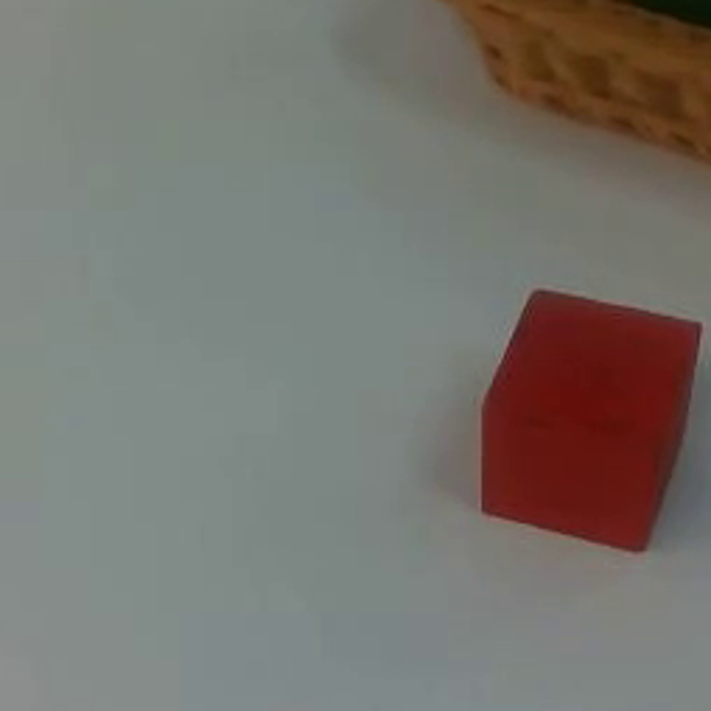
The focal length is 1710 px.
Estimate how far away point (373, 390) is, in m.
0.541
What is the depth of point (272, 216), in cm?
59.8
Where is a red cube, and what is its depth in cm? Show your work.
Pixel: (583, 412)
Opposite edges: (555, 531), (611, 306)
Apparent size = sqrt((611 - 555)**2 + (531 - 306)**2) = 232 px
True size ~ 6.6 cm
Distance from the camera = focal length * true size / apparent size = 1710 * 6.6 / 232 = 48.6 cm
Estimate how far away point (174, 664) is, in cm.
47.7
